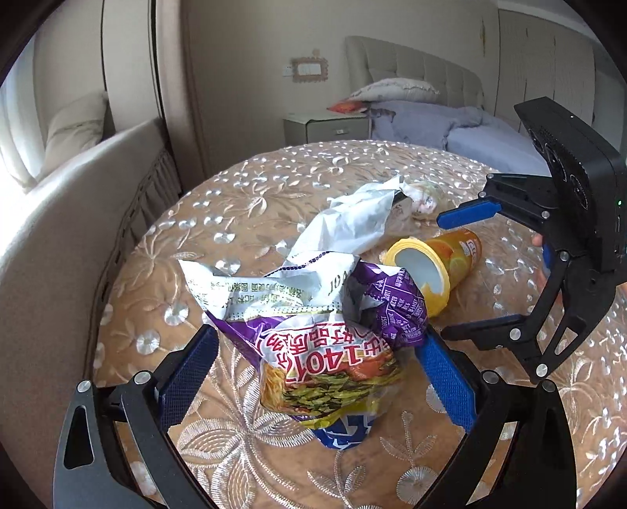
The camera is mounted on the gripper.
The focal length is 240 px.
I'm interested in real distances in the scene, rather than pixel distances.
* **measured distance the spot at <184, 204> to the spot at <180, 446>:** 295 mm
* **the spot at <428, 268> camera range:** 138 mm
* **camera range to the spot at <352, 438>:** 93 mm
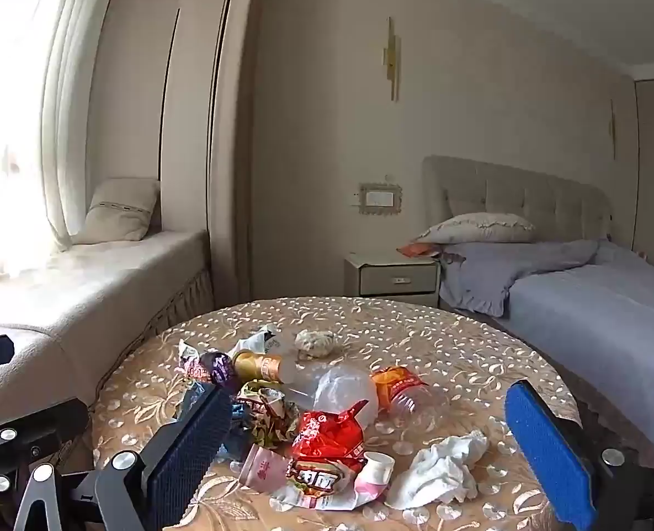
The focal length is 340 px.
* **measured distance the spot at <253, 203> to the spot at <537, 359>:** 1709 mm
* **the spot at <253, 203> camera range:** 1921 mm
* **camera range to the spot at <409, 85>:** 1914 mm
